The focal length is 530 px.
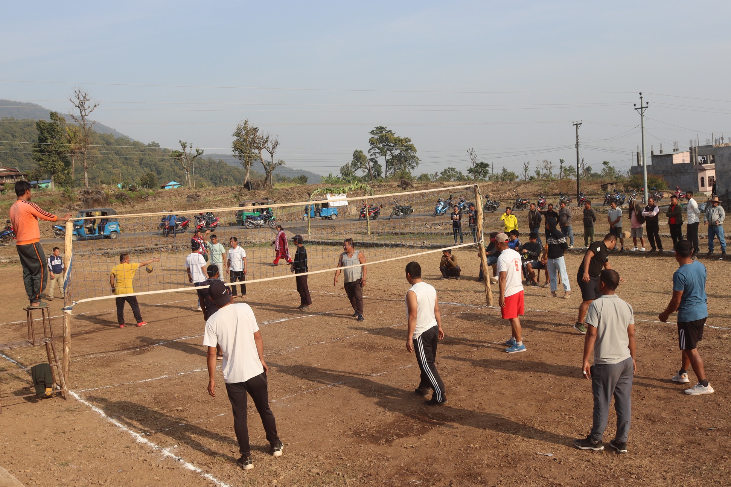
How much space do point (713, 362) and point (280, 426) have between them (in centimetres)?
599

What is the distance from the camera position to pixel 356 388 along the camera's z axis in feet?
24.4

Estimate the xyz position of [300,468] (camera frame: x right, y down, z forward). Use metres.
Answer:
(-0.64, 2.22, 5.23)

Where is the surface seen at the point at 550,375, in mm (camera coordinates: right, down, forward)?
(2567, 1834, 7422)

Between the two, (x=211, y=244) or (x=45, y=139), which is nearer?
(x=211, y=244)

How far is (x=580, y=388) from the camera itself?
6.90 meters

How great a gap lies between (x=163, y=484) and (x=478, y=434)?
324cm

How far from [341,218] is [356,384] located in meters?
36.8

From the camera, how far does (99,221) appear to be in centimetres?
3229

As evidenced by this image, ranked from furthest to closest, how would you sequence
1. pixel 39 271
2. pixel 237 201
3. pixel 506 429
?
pixel 237 201 > pixel 39 271 > pixel 506 429

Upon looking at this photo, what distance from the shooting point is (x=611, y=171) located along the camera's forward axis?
7289cm

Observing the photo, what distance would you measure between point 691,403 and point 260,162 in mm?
62166

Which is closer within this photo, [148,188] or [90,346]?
[90,346]

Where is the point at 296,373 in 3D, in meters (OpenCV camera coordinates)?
(-1.05, 2.00, 8.16)

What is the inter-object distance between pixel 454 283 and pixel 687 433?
363 inches

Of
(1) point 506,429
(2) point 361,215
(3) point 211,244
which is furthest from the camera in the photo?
(2) point 361,215

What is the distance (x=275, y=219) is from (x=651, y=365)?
32.2 metres

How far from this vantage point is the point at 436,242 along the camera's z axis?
25787 millimetres

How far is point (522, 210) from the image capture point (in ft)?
134

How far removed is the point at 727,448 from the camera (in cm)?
514

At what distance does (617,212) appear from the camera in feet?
54.2

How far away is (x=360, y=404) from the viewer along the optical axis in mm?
6840

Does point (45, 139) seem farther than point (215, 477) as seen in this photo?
Yes
